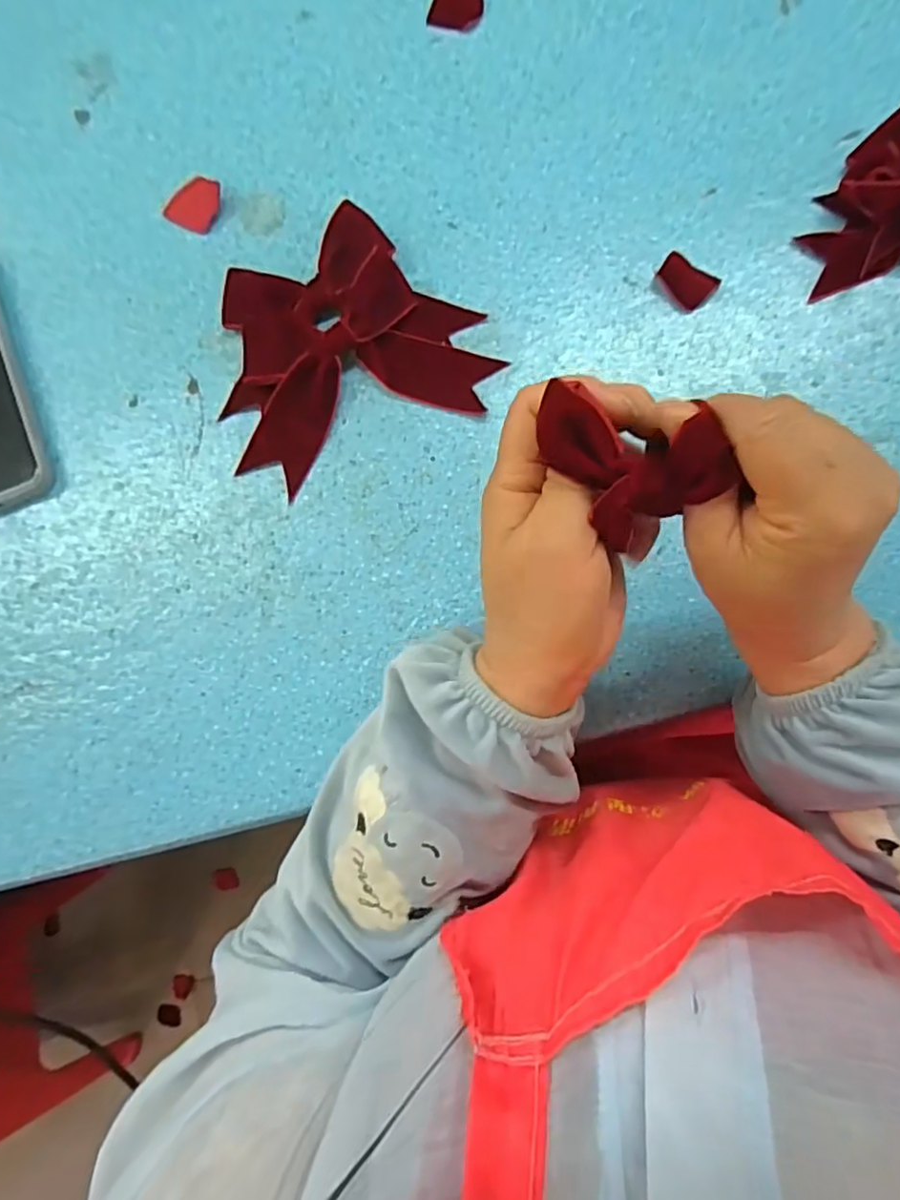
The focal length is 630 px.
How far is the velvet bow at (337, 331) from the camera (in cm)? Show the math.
Opposite edges: (235, 476), (496, 359)
Physical size ≈ 17.2 cm
Size in the image = √((496 − 235)² + (476 − 359)²) = 286 px
Distance = focal length × physical size / size in the image = 630 × 17.2 / 286 = 37.9 cm
